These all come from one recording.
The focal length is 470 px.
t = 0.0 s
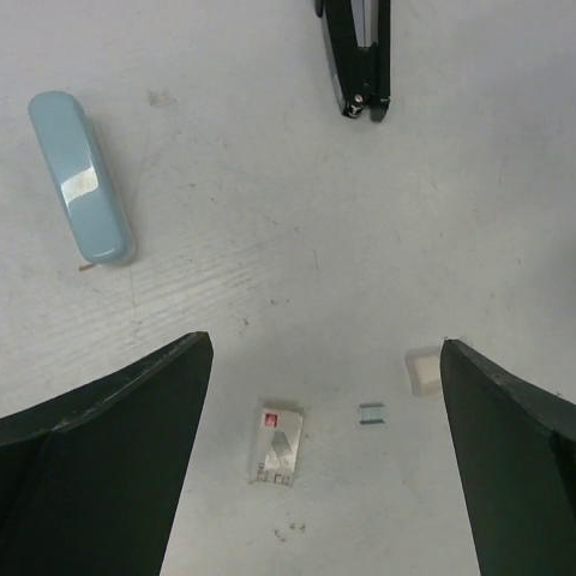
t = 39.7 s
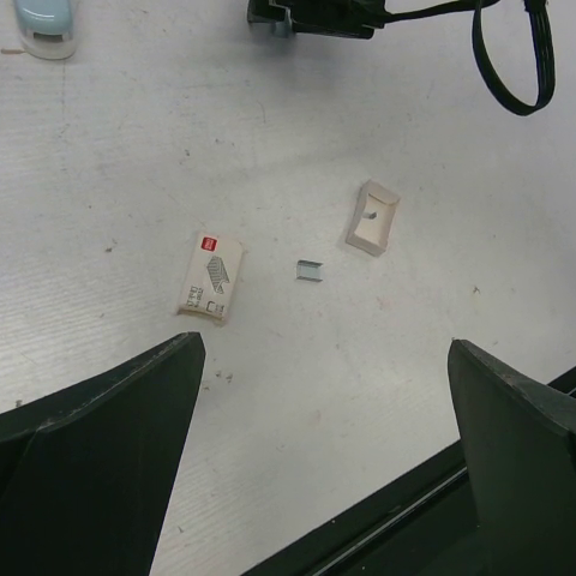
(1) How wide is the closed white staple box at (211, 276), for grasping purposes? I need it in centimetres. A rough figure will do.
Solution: Somewhere near 3 centimeters.
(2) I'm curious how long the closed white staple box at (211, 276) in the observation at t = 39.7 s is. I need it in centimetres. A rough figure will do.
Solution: Probably 5 centimeters.
